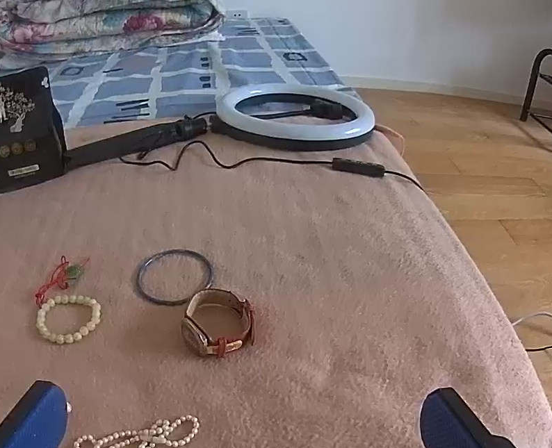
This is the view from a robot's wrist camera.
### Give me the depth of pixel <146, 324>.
33.6 centimetres

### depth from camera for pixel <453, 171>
127.2 centimetres

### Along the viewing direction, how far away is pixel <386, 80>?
180.3 centimetres

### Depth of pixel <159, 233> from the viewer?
43.4 centimetres

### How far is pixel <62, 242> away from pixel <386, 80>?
169.9 centimetres

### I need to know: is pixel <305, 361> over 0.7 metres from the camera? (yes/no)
no

